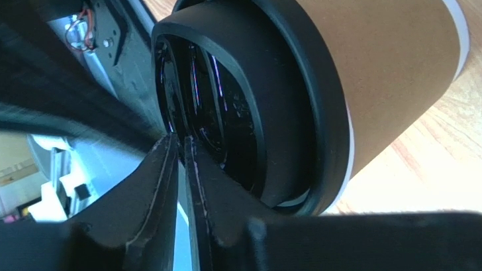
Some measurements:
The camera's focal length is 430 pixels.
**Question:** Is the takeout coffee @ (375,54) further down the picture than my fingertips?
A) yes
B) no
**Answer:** B

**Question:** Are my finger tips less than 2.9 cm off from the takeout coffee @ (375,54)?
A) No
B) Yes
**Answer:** A

